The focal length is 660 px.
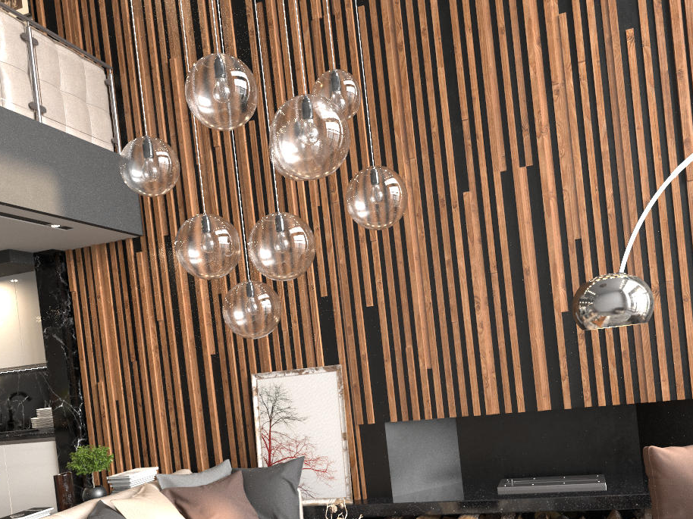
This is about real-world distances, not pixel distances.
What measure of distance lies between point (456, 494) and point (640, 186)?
92.1 inches

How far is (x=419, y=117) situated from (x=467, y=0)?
2.59 feet

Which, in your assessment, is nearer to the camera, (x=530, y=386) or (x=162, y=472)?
(x=530, y=386)

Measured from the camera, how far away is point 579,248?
4.35m

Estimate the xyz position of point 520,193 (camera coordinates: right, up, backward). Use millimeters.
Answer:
(1143, 423, -4485)

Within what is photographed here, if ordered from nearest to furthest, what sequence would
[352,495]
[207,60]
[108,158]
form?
1. [207,60]
2. [352,495]
3. [108,158]

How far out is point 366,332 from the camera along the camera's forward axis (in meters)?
4.75

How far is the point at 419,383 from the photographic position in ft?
15.0

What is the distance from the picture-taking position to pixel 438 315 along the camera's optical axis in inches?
181

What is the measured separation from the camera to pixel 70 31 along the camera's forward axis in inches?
229

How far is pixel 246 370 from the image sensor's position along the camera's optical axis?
16.5ft

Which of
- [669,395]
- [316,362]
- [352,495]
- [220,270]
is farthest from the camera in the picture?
[316,362]

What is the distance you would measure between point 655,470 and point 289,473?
2334mm

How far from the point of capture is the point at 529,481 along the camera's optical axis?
4.48m

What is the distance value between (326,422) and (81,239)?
2.42 metres

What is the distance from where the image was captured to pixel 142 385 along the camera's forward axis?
5272mm

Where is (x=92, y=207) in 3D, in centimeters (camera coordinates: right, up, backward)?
(-181, 36, -490)

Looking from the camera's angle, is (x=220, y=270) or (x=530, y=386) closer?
(x=220, y=270)

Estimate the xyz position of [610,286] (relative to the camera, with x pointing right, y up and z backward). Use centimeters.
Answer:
(105, -11, -265)

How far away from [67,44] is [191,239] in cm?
345

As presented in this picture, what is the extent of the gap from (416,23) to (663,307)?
2.52 metres

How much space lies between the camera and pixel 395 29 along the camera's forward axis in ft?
16.1

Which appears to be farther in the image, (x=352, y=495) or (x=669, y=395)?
(x=352, y=495)
